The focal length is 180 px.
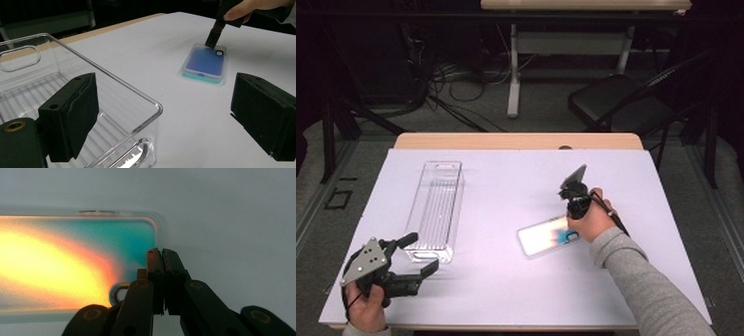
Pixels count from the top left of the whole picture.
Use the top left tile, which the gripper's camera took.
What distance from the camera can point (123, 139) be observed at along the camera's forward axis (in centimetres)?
12.5

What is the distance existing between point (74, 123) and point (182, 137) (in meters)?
0.16

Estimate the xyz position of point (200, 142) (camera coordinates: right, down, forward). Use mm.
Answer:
(61, 69, 205)

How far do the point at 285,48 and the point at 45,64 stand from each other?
532 mm

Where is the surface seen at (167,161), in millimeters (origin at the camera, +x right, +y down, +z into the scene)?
(21, 82, 187)

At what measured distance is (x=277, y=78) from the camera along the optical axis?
0.31 meters

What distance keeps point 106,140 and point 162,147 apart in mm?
66

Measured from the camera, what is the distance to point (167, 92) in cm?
28.1

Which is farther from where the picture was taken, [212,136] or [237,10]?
[237,10]

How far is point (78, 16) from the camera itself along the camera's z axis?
1734 mm

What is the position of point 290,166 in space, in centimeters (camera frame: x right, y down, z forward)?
(15.0, 8.6, 18.0)

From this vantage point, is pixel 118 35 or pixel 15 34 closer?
pixel 118 35

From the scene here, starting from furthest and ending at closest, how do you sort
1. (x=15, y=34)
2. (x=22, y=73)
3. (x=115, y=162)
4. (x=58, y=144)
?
1. (x=15, y=34)
2. (x=22, y=73)
3. (x=115, y=162)
4. (x=58, y=144)

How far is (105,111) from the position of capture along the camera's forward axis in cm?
24.5

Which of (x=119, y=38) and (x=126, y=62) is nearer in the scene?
(x=126, y=62)

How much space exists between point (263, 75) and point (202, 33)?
0.23m

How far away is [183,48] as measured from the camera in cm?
41.5

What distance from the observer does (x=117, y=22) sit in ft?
4.13

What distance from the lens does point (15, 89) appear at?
0.29m

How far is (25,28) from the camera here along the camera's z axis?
57.53 inches

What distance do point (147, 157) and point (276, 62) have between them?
1.164 ft

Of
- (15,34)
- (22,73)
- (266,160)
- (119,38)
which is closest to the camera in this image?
(266,160)
